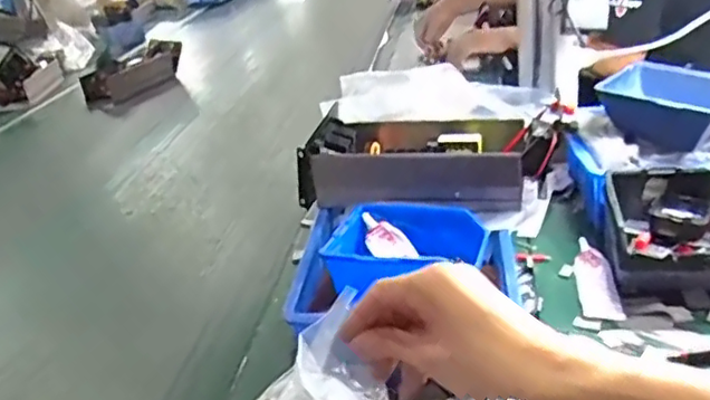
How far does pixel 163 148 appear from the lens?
1193 millimetres

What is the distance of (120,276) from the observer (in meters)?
1.252

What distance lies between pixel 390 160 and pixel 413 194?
0.044 meters

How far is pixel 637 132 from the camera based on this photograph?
744 mm

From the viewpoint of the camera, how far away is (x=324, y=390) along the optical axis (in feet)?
1.587

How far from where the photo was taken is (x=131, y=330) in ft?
4.088

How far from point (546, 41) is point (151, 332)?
0.884 meters

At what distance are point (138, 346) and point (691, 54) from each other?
1.125m

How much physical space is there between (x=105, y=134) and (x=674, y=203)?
1.134 m

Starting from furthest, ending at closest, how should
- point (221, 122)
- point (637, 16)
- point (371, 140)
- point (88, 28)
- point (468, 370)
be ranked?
point (88, 28) → point (221, 122) → point (637, 16) → point (371, 140) → point (468, 370)

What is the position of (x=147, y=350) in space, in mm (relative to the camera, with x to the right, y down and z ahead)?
(-393, 285, 1249)

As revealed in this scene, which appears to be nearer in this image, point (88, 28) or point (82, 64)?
point (82, 64)

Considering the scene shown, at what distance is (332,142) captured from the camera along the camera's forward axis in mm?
706

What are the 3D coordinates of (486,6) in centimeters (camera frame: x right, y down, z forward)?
(29.3, -43.2, 146.9)

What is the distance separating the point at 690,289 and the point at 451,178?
25.5cm

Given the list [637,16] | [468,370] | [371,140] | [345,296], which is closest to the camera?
[468,370]

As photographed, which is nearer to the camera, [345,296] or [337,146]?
[345,296]

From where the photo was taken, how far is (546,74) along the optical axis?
2.715ft

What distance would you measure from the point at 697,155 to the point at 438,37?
849 millimetres

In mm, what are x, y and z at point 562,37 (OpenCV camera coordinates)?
(246, -193, 783)

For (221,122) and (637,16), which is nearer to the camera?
(637,16)

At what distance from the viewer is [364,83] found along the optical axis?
2.756ft

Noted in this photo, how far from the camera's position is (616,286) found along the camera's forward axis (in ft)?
2.171
